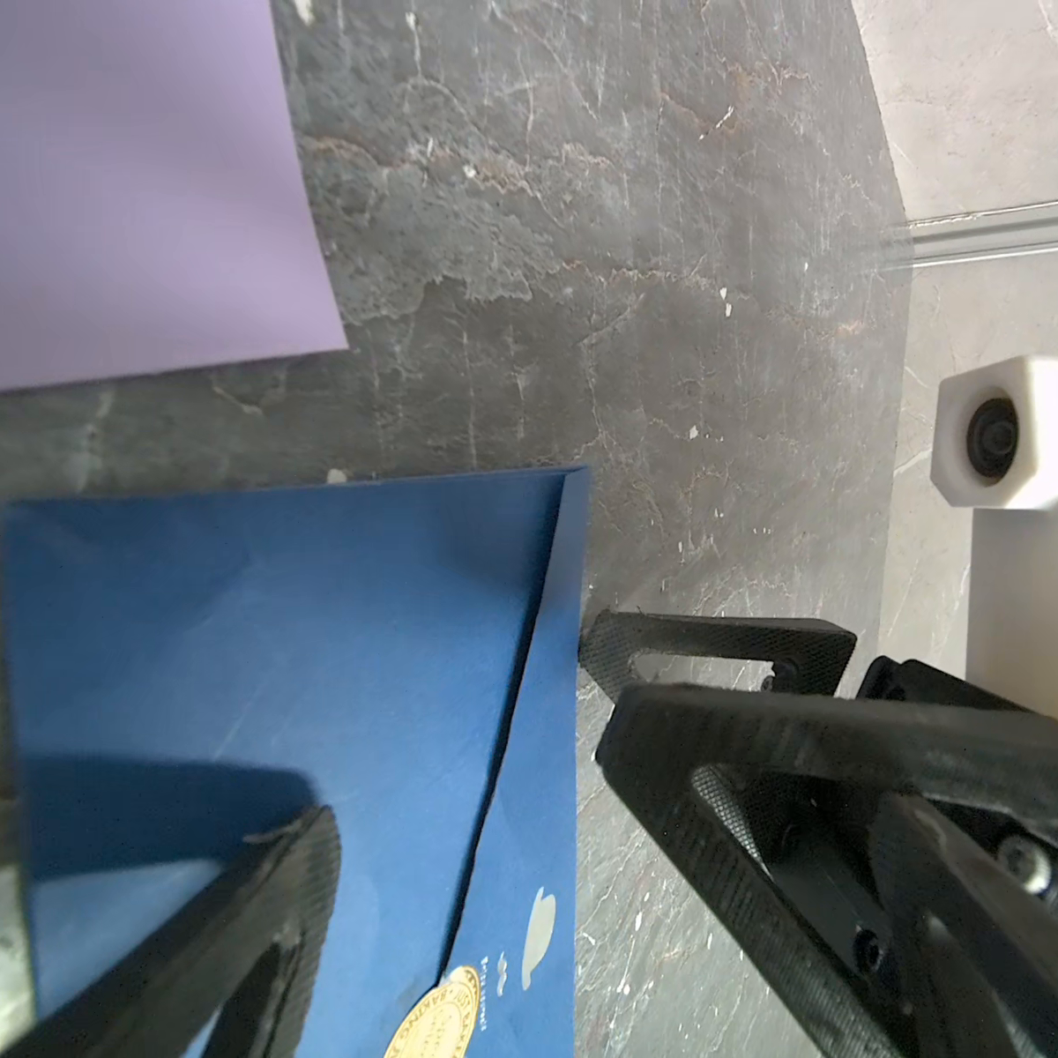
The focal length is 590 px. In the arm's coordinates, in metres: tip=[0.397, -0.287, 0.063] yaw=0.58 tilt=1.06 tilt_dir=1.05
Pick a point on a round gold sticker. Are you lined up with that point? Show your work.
Round gold sticker: at (436, 1019)
Going straight down, the gripper lands at: (424, 768)
Offset right in the picture ≈ 0.004 m
Offset up in the picture ≈ -0.054 m
Picture right, in the arm's axes = (cos(yaw), sin(yaw)) = (cos(0.58), sin(0.58)) = (0.836, 0.548)
Picture up, in the arm's axes = (-sin(yaw), cos(yaw)) = (-0.548, 0.836)
Move = offset right × picture right + offset up × picture up = 0.004 × (0.836, 0.548) + (-0.054) × (-0.548, 0.836) = (0.033, -0.043) m
New position = tip + move = (0.397, -0.287) + (0.033, -0.043) = (0.430, -0.330) m
Length of the move = √(0.033² + (-0.043)²) = 0.054 m
Lined up (within 0.02 m)? 0.054 ≥ 0.02, so no
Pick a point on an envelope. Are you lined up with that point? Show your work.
Envelope: at (278, 651)
Going straight down, the gripper lands at: (424, 768)
Offset right in the picture ≈ -0.029 m
Offset up in the picture ≈ 0.029 m
Picture right, in the arm's axes = (cos(yaw), sin(yaw)) = (cos(0.58), sin(0.58)) = (0.836, 0.548)
Picture up, in the arm's axes = (-sin(yaw), cos(yaw)) = (-0.548, 0.836)
Move = offset right × picture right + offset up × picture up = -0.029 × (0.836, 0.548) + 0.029 × (-0.548, 0.836) = (-0.040, 0.008) m
New position = tip + move = (0.397, -0.287) + (-0.040, 0.008) = (0.357, -0.279) m
Length of the move = √((-0.040)² + 0.008²) = 0.041 m
Lined up (within 0.02 m)? 0.041 ≥ 0.02, so no
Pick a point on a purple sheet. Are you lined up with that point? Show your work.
Purple sheet: at (37, 214)
Going straight down, the gripper lands at: (424, 768)
Offset right in the picture ≈ -0.055 m
Offset up in the picture ≈ 0.082 m
Picture right, in the arm's axes = (cos(yaw), sin(yaw)) = (cos(0.58), sin(0.58)) = (0.836, 0.548)
Picture up, in the arm's axes = (-sin(yaw), cos(yaw)) = (-0.548, 0.836)
Move = offset right × picture right + offset up × picture up = -0.055 × (0.836, 0.548) + 0.082 × (-0.548, 0.836) = (-0.091, 0.038) m
New position = tip + move = (0.397, -0.287) + (-0.091, 0.038) = (0.306, -0.249) m
Length of the move = √((-0.091)² + 0.038²) = 0.099 m
Lined up (within 0.02 m)? 0.099 ≥ 0.02, so no
